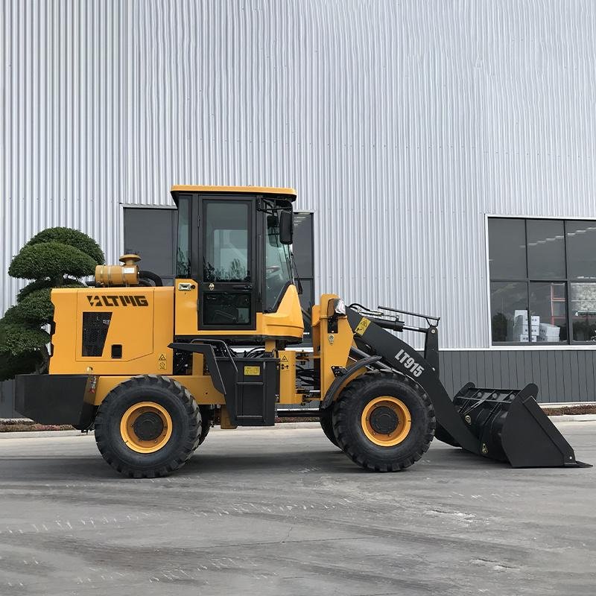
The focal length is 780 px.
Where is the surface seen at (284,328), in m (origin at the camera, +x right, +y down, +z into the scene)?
(-0.17, 0.39, 9.92)

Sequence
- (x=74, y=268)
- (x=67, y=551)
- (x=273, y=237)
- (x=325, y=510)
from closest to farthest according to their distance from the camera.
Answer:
1. (x=67, y=551)
2. (x=325, y=510)
3. (x=273, y=237)
4. (x=74, y=268)

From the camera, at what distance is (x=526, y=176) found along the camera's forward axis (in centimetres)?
2098

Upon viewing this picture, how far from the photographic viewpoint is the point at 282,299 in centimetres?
996

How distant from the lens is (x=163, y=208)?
18875 millimetres

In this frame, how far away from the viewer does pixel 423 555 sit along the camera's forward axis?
224 inches

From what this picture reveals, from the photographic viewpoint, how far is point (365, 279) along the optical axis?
1959cm

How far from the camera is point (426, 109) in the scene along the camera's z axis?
20391 mm

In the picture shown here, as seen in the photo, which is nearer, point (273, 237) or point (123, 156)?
point (273, 237)

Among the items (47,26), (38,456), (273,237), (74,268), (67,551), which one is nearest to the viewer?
(67,551)

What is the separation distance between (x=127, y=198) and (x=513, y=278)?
33.4ft

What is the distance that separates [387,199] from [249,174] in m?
3.55

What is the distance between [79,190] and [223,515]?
506 inches

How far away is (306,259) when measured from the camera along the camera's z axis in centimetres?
1953

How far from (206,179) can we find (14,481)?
36.6 feet

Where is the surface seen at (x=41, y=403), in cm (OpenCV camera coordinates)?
(-308, 127, 941)

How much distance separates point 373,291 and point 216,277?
403 inches

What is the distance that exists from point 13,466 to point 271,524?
5.21 m

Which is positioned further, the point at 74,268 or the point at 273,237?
the point at 74,268

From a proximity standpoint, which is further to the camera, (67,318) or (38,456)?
(38,456)

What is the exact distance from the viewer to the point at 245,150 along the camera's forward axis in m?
19.4

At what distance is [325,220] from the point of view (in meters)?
19.6

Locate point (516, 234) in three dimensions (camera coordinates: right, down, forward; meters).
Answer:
(5.84, -1.70, 20.91)
